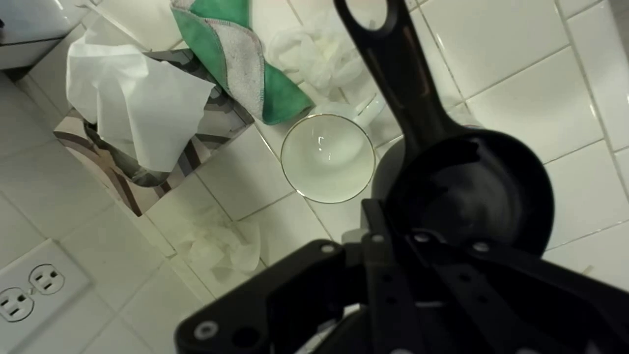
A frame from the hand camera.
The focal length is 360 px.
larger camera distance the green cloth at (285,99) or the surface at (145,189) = The green cloth at (285,99).
